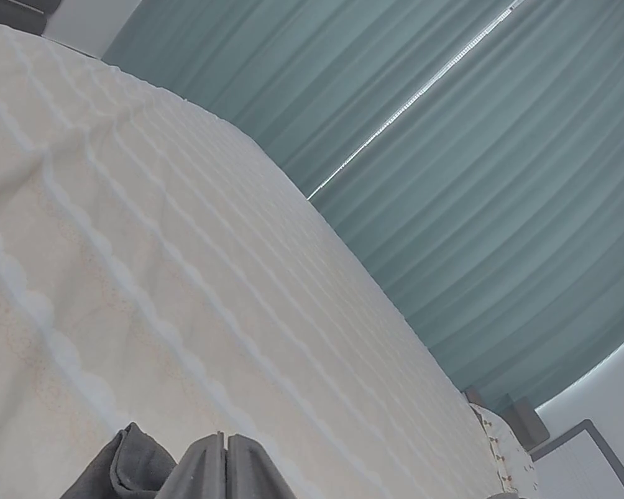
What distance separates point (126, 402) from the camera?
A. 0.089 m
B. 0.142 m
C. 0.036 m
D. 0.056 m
B

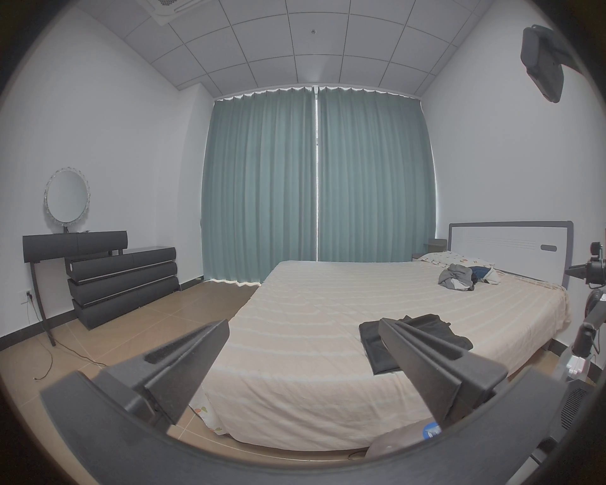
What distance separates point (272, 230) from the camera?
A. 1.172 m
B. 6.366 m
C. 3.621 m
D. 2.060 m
D

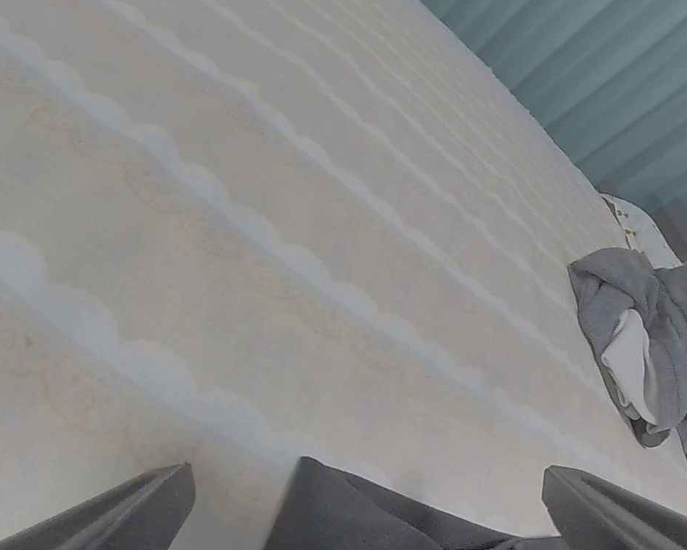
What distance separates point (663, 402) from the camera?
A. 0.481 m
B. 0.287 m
B

